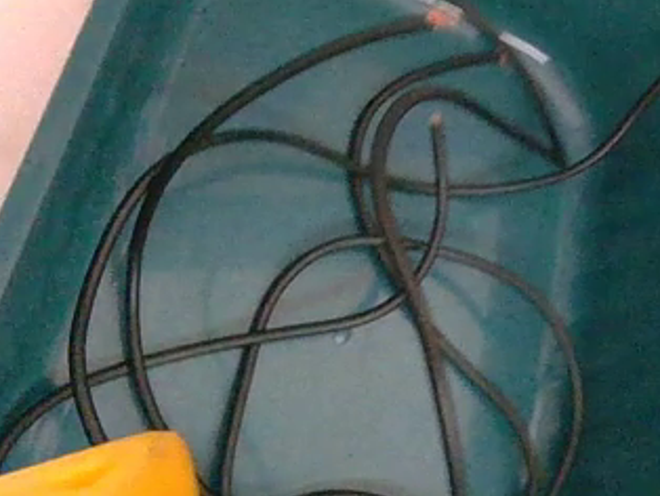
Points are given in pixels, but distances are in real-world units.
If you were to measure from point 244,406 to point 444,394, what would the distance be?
5.5 centimetres

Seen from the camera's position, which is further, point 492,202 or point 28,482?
point 492,202

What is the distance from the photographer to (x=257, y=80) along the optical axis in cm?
22.7

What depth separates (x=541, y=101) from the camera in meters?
0.258

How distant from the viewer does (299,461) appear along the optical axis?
216 mm

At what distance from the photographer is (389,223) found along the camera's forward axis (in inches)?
9.03

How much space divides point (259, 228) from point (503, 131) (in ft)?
0.278

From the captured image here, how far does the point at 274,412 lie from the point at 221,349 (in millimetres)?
21

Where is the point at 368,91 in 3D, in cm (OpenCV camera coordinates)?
(1.2, -4.6, 24.2)

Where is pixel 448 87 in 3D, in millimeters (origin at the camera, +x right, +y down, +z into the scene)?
(36, -49, 249)

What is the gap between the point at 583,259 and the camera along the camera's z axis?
0.250 m

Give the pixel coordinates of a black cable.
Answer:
(379, 337)

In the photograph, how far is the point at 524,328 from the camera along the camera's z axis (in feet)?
0.806

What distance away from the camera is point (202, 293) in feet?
0.705

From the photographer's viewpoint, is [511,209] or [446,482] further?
[511,209]

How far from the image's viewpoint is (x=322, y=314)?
0.226m

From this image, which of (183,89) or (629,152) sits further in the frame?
(629,152)

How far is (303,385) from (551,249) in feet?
0.293
